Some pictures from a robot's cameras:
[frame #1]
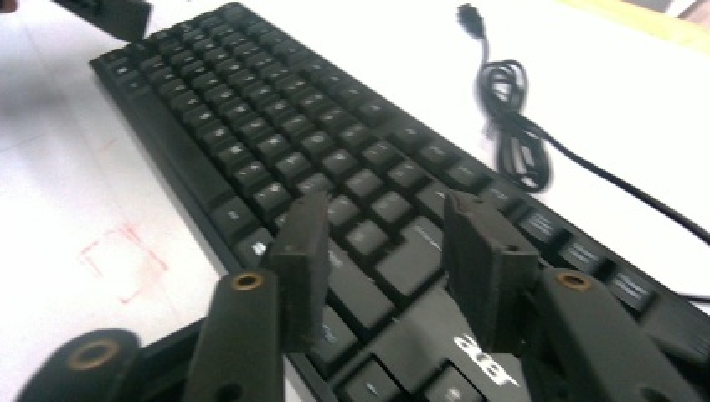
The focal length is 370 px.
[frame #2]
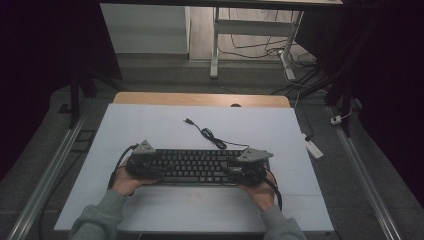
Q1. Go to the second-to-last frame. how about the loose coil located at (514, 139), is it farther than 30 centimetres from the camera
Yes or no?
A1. no

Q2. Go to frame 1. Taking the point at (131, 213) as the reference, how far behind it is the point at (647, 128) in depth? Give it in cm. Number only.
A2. 3.1

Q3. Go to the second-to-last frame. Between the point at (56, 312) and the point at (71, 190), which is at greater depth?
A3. point at (71, 190)

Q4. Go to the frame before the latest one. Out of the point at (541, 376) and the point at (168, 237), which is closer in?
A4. point at (541, 376)

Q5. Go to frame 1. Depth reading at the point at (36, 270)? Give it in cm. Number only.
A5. 17.6

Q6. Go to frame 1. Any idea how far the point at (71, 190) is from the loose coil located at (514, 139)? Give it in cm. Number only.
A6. 25.8

